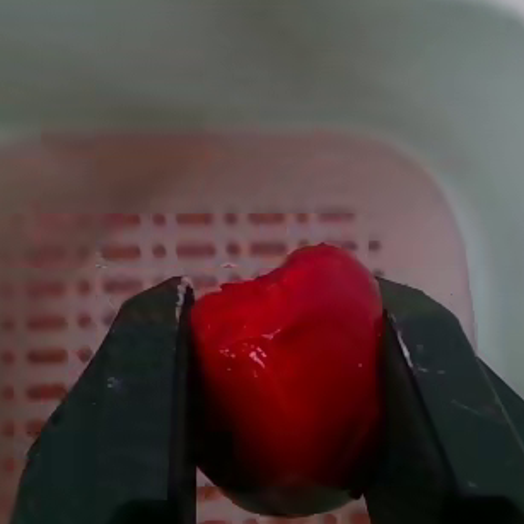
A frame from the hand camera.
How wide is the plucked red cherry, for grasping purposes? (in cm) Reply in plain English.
I'd say 1.9 centimeters.
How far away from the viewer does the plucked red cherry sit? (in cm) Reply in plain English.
Around 7.1 centimeters.
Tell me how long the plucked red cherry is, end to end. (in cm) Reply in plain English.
Approximately 2.9 centimeters.
